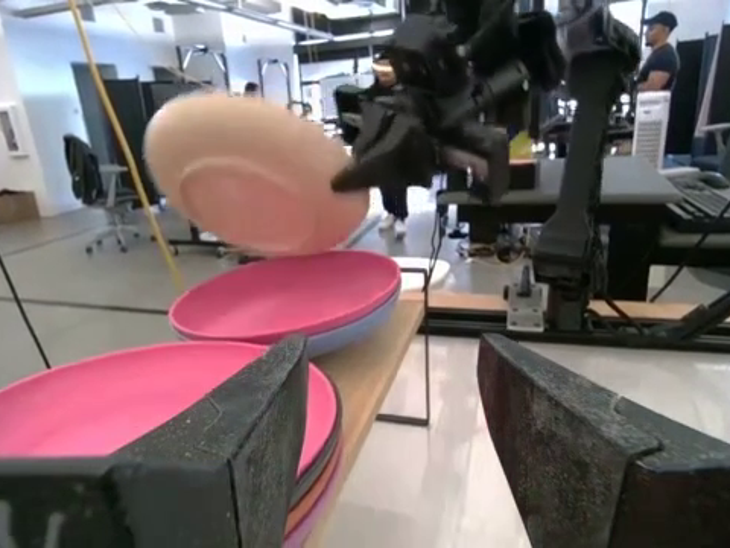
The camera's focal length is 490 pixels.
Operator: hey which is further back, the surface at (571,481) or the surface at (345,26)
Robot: the surface at (345,26)
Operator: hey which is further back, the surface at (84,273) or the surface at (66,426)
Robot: the surface at (84,273)
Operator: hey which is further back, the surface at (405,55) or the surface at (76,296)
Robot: the surface at (76,296)
